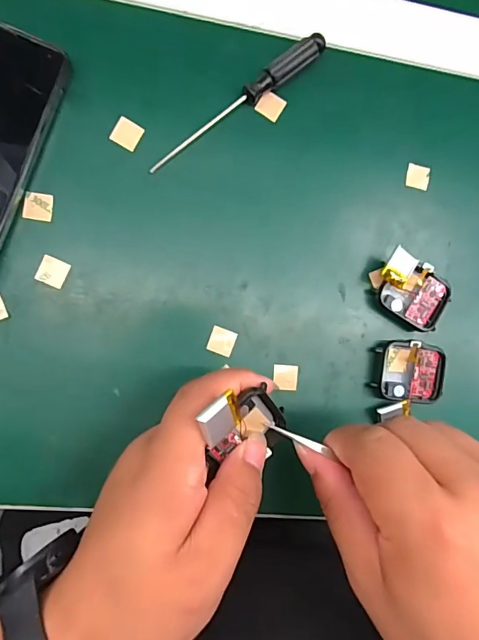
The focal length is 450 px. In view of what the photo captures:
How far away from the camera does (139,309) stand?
0.263 metres

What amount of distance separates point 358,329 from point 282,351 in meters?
0.052

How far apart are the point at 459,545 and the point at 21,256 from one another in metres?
0.250

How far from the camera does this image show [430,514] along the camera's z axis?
16.1 cm

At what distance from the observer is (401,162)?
29.3 centimetres

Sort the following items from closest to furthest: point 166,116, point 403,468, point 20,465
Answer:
point 403,468, point 20,465, point 166,116

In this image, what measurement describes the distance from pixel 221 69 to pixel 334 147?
0.086 metres

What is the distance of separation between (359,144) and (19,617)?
1.029ft

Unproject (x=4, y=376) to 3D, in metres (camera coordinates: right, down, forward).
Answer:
(-0.132, 0.032, 0.251)

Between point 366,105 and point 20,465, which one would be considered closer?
point 20,465

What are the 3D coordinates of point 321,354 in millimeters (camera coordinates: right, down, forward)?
(52, 22, 285)

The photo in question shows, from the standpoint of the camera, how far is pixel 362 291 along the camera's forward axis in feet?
0.948

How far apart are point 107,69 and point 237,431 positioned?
8.78 inches

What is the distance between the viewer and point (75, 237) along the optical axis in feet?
0.848

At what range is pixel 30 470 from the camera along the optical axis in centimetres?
24.8

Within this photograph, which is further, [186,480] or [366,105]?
[366,105]

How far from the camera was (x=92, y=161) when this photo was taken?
0.259 metres

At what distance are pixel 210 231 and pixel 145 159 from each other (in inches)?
2.25

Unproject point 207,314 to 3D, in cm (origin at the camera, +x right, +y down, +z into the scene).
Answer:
(-1.9, -0.3, 27.0)

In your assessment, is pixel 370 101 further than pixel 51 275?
Yes

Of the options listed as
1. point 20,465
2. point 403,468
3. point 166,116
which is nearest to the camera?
point 403,468

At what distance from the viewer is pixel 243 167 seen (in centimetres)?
27.5

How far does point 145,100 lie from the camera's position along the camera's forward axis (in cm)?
27.1
